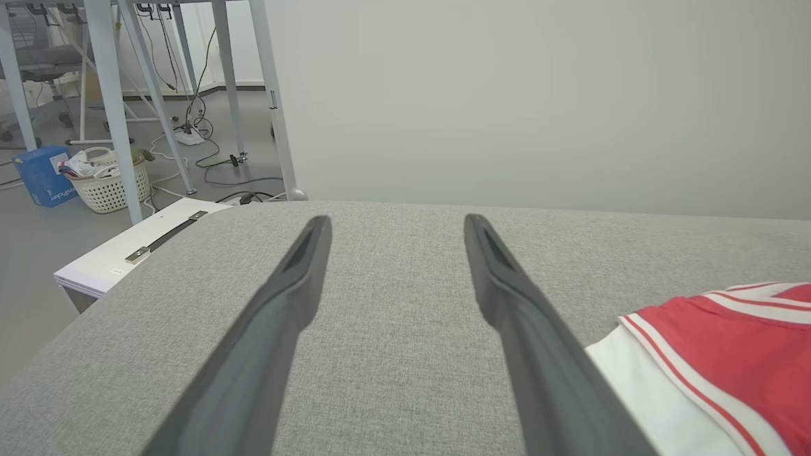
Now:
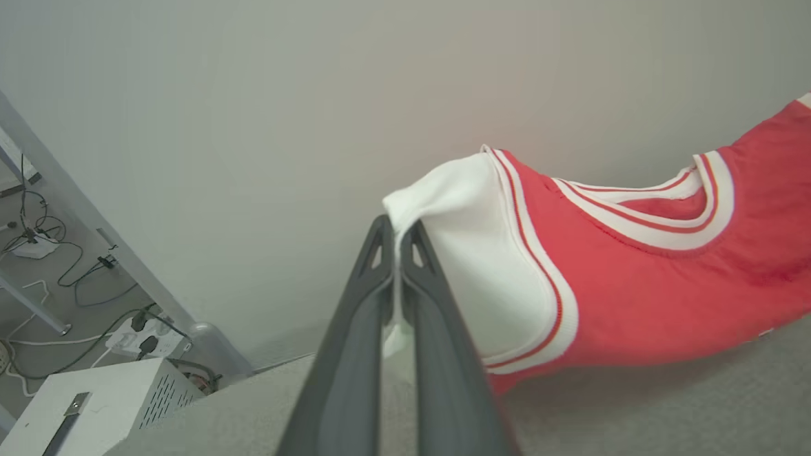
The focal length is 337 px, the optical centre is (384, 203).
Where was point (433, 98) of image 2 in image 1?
[515, 64]
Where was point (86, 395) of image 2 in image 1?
[205, 212]
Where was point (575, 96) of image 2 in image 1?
[636, 96]
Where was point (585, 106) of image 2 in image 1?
[644, 108]
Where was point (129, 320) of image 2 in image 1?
[238, 198]
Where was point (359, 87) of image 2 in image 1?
[463, 40]
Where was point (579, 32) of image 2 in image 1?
[650, 42]
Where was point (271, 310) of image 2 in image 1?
[344, 198]
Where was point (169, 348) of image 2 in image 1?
hidden
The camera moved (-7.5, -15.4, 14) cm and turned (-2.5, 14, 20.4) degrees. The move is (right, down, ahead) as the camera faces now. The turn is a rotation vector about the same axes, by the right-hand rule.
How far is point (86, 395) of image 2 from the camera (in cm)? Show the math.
In image 1: (205, 212)
Lens distortion: too large to triangulate
Depth by eye ≈ 55.0 cm
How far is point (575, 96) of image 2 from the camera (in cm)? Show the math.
In image 1: (636, 96)
Lens distortion: small
Without the rotation = (636, 96) rotated by (2.5, -14, -20.4) degrees = (483, 34)
Parallax in x = 483 - 575 = -92 px
Pixels from centre = 483 - 384 = 99 px
Depth = (focal length · move right - pixels from centre · move ahead) / parallax = (337 · (-7.5) - 99 · 14) / (-92) = (-2527.5 - 1386) / (-92) = -3913.5 / (-92) = 42.5 cm
